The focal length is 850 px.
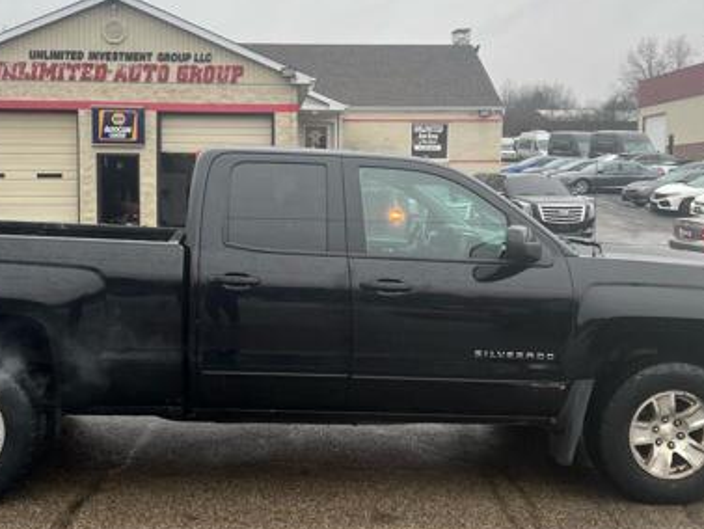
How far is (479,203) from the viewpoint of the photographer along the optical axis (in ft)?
15.6

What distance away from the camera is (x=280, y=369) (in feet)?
14.8

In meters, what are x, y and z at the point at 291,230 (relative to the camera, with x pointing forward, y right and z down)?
(4.59, -0.33, -0.19)

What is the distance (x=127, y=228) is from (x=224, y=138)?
16.1 metres

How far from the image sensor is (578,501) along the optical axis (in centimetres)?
490

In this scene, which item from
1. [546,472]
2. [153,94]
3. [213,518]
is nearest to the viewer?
[213,518]

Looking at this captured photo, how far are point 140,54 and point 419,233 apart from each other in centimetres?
1779

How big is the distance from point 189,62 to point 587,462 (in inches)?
692

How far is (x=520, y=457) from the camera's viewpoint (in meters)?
5.69

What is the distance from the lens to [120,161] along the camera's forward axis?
2114 cm

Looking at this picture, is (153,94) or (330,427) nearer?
(330,427)

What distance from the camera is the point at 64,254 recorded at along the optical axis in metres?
4.31

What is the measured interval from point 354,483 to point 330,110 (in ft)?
81.2

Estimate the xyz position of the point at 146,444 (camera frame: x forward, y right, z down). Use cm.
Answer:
(560, -137, 120)

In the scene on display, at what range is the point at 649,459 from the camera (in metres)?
4.90

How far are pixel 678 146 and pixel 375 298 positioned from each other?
62903 mm

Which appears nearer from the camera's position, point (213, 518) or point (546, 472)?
point (213, 518)

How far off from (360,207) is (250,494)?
171cm

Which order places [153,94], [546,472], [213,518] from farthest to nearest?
[153,94] → [546,472] → [213,518]

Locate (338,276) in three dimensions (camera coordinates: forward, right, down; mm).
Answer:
(4514, -77, 63)

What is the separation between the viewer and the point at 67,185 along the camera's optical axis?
825 inches

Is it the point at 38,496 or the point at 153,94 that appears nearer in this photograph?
the point at 38,496

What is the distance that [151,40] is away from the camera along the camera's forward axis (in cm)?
2090
